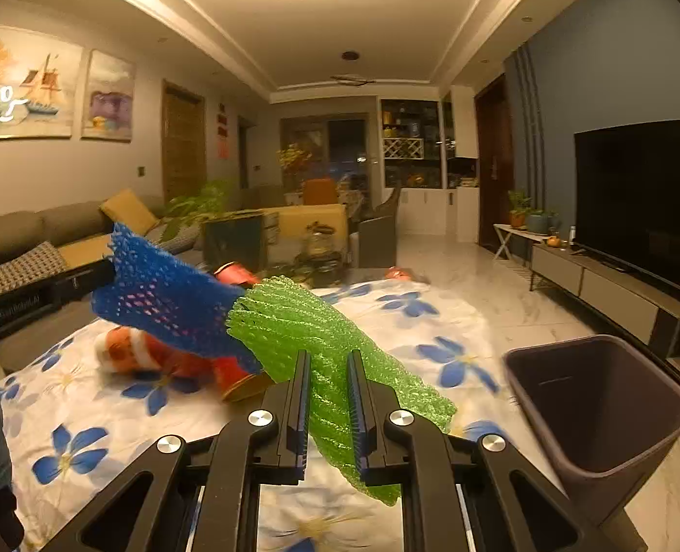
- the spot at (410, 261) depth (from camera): 3.12 m
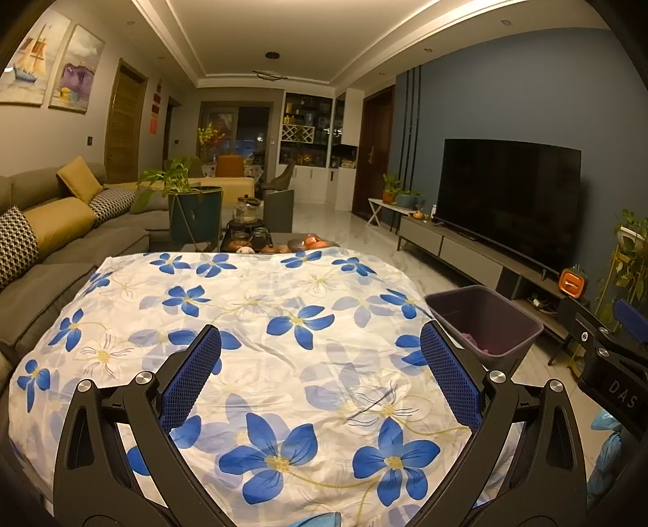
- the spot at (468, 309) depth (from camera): 0.54 m
